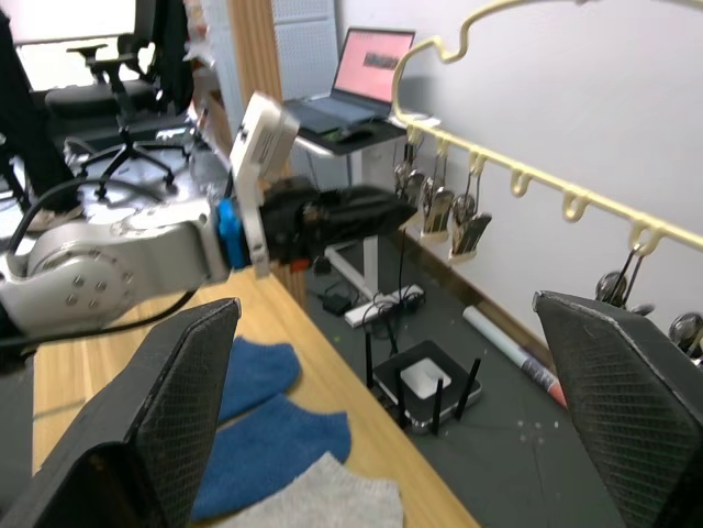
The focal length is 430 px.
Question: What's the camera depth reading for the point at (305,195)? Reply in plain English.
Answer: The camera sees the point at (305,195) at a depth of 291 mm.

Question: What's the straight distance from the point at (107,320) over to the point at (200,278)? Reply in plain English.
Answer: The estimated distance from the point at (200,278) to the point at (107,320) is 62 mm.

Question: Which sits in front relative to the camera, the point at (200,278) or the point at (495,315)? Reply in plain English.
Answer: The point at (200,278) and the point at (495,315) differ in depth, and the closer of them is the point at (200,278).

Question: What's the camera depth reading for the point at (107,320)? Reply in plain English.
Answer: The point at (107,320) appears at a camera distance of 267 mm.

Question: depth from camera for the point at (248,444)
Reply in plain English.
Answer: The depth at the point at (248,444) is 377 mm.

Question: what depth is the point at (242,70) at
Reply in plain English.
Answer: Along the camera's viewing axis, the point at (242,70) is 508 mm out.

